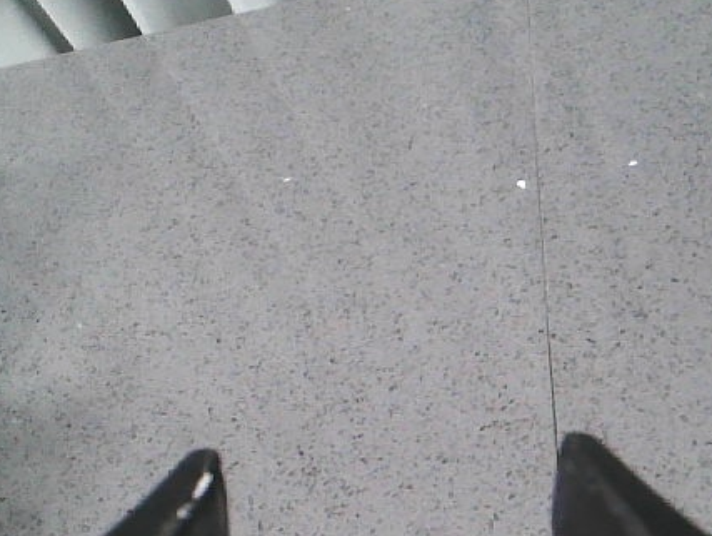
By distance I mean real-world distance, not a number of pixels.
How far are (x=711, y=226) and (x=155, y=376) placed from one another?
11.63 inches

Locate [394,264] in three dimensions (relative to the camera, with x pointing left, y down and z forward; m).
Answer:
(-0.021, -0.002, 0.444)

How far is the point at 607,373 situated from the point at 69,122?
0.458m

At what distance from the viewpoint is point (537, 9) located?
0.545m

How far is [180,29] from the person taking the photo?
67.5 cm

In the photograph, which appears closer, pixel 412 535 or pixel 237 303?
pixel 412 535

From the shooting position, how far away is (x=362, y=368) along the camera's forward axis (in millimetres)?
407

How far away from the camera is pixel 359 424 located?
38.7 cm

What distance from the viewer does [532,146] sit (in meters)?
0.467

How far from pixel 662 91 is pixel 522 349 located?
0.603 feet

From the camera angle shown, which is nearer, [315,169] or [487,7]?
[315,169]

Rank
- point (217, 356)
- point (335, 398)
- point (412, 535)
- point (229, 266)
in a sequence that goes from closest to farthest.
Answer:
point (412, 535) < point (335, 398) < point (217, 356) < point (229, 266)

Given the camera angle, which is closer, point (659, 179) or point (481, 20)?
point (659, 179)

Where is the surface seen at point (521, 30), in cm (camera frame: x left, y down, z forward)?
(-10.8, -15.4, 53.6)

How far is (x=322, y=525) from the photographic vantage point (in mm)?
360

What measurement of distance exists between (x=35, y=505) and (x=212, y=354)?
0.370 feet

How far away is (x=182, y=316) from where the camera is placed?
1.543ft

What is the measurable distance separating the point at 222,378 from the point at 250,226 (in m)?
0.108

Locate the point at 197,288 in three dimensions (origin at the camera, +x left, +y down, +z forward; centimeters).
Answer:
(9.2, 1.2, 48.1)

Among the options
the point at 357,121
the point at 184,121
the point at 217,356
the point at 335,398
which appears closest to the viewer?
the point at 335,398

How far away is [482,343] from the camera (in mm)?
393

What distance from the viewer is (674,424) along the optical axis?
338mm

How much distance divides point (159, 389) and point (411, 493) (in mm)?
157
